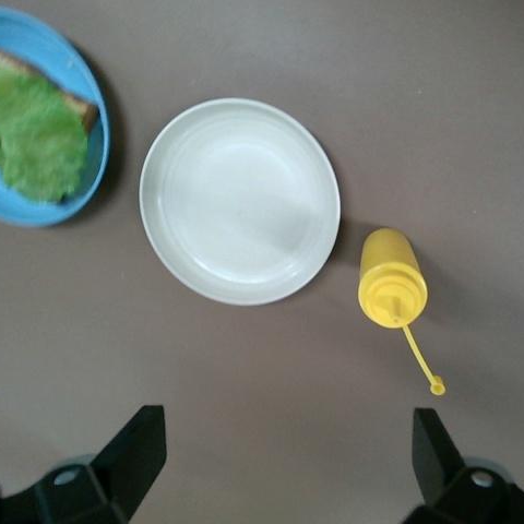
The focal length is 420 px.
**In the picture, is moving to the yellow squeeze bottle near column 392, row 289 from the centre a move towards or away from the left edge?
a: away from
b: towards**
a

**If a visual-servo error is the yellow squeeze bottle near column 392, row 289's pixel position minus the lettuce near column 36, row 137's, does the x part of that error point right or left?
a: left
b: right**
b

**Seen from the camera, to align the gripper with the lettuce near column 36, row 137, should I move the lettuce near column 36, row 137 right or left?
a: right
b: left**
a

